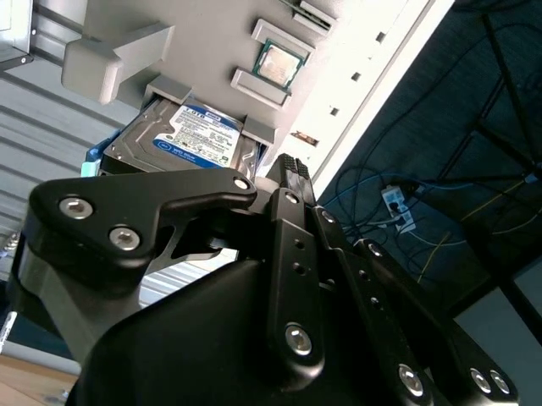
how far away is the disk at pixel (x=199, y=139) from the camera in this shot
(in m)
0.277 m

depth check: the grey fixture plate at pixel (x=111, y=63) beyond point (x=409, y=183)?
no

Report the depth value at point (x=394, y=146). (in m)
1.246 m

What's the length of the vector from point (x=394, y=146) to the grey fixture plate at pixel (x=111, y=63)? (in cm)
119.6 cm

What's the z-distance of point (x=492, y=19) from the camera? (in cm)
100.8 cm

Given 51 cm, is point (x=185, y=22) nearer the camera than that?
yes

